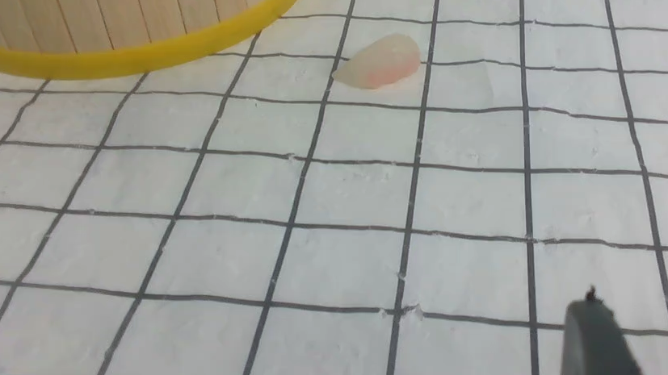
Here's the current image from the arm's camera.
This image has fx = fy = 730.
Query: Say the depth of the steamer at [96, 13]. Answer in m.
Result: approximately 0.36 meters
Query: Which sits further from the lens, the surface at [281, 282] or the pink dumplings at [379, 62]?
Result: the pink dumplings at [379, 62]
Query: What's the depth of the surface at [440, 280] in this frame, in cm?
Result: approximately 27 centimeters
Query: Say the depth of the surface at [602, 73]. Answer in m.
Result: approximately 0.35 meters
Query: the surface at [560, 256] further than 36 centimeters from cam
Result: no
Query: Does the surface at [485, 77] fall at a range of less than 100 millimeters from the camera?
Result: no
